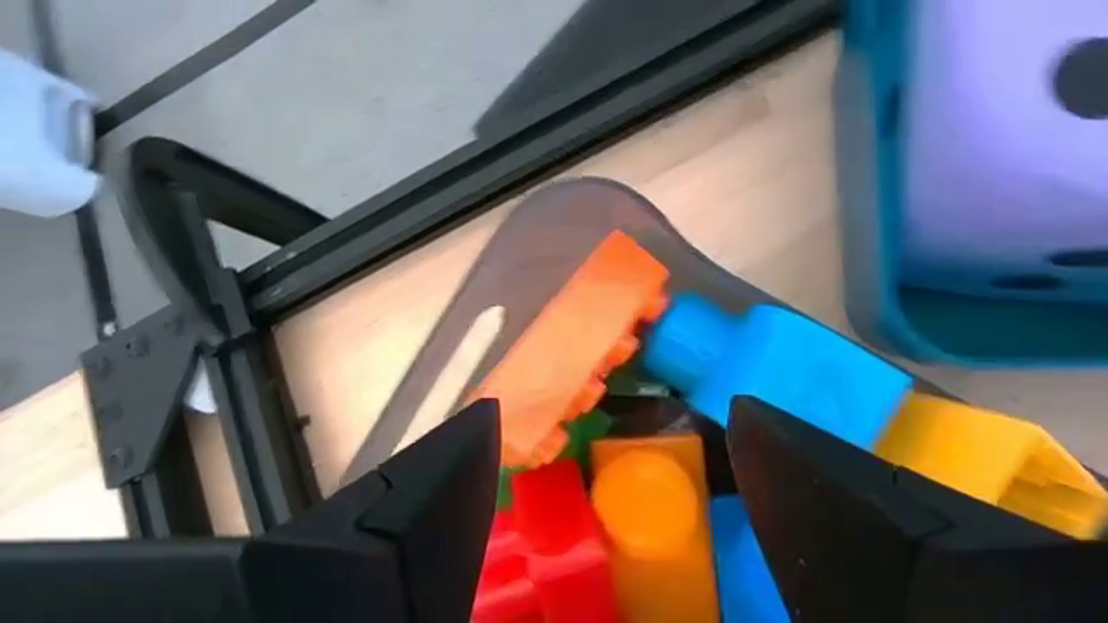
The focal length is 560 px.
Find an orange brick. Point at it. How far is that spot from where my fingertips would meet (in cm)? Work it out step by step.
Where the fingertips would meet: pixel (610, 415), depth ≈ 11.0 cm
Orange brick: pixel (580, 338), depth ≈ 14.0 cm
Ahead = object depth - fingertip depth = 14.0 - 11.0 = 3.0 cm
Right of the fingertips ≈ -0.5 cm
Down from the fingertips ≈ -1.4 cm
Total distance = √(ahead² + right² + down²) = √(3.0² + (-0.5)² + (-1.4)²) = 3.3 cm
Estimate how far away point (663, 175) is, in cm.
20.8
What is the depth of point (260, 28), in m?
1.37
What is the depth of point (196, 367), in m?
0.22
